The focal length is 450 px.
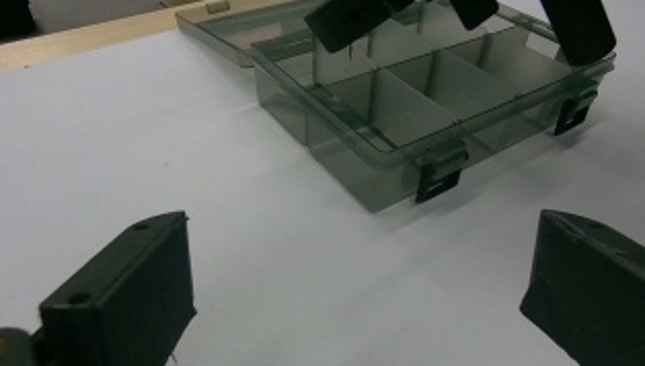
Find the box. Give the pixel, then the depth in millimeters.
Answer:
[374, 177], 214 millimeters

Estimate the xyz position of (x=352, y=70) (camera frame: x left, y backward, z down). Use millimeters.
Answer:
(-18, -273, -68)

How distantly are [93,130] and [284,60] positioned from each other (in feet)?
0.41

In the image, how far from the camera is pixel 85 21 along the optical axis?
191.0 cm

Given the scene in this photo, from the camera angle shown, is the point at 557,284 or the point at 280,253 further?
the point at 280,253

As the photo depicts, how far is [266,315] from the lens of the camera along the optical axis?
18.3 centimetres

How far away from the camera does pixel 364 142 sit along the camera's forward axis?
20.6cm

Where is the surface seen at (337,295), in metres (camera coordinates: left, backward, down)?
(-0.007, -0.192, 0.049)

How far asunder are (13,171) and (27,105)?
6.8 centimetres

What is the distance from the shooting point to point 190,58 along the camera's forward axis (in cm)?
34.6

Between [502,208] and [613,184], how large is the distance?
0.08 m

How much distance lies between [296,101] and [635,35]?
0.37 meters

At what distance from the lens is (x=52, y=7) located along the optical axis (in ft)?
6.56

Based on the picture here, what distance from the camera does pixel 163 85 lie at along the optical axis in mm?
316

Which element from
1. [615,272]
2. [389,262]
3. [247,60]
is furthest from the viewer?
[247,60]

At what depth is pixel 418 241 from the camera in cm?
21.7

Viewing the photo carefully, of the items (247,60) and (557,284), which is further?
(247,60)

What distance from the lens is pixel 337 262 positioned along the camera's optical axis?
206 millimetres
